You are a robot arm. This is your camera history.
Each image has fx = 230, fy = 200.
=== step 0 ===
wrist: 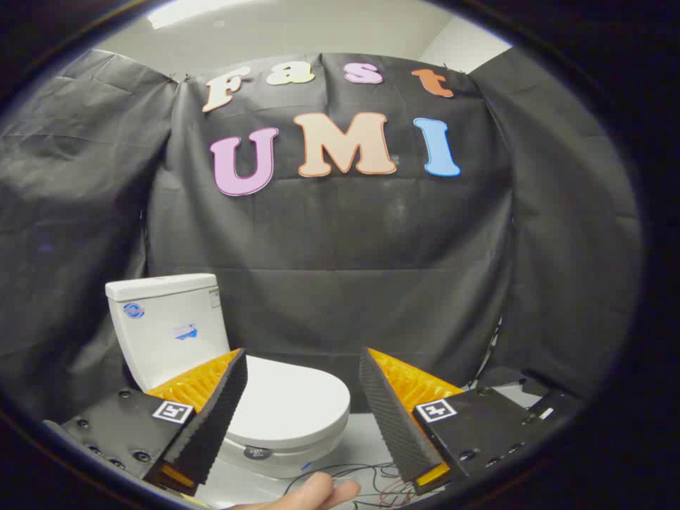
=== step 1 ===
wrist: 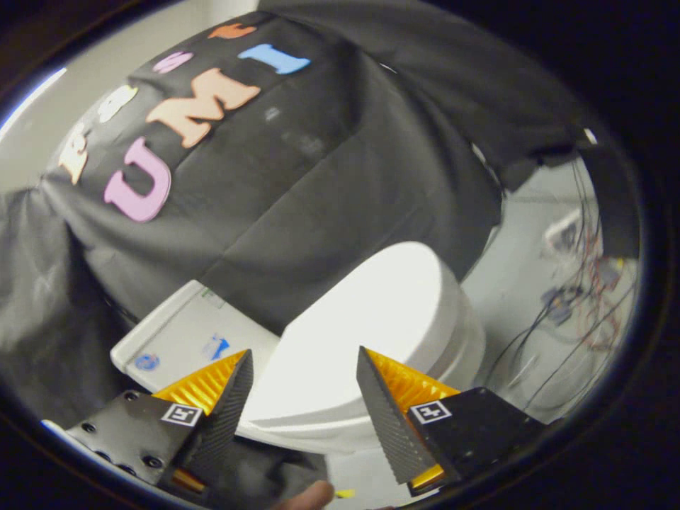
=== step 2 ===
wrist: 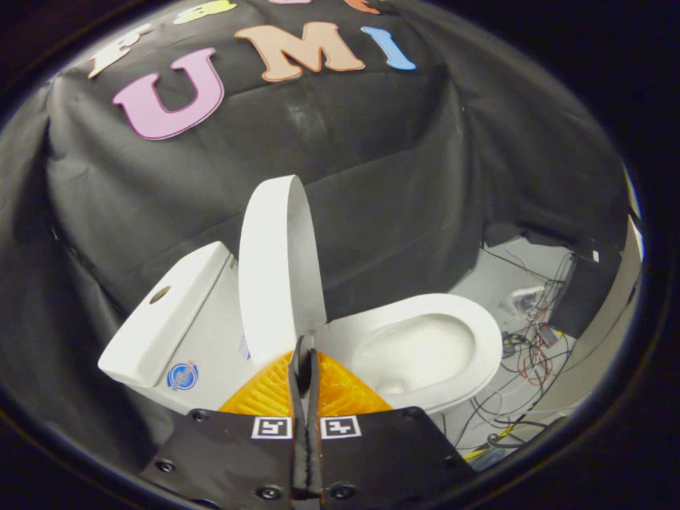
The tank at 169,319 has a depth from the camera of 0.208 m.
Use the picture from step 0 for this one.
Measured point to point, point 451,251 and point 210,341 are 0.908 m apart.
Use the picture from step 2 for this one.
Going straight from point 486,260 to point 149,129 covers 1.530 m.
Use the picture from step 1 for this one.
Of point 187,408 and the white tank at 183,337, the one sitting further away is the white tank at 183,337.
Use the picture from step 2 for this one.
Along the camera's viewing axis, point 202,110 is 0.396 m out.
